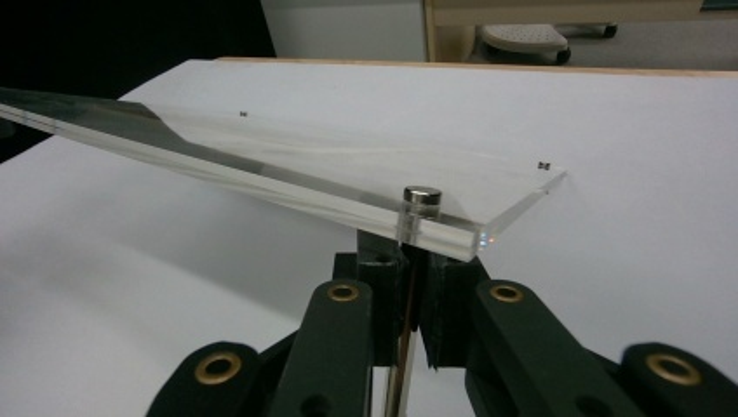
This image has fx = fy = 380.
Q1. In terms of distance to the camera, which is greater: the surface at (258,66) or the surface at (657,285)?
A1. The surface at (258,66)

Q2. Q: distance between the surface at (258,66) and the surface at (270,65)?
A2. ~2.0 cm

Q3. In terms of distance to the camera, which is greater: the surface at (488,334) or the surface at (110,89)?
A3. The surface at (110,89)

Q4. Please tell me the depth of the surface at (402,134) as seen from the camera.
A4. ~34.0 cm

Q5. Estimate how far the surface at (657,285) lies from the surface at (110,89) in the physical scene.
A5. ~125.1 cm

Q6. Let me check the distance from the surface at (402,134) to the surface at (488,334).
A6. ~29.0 cm

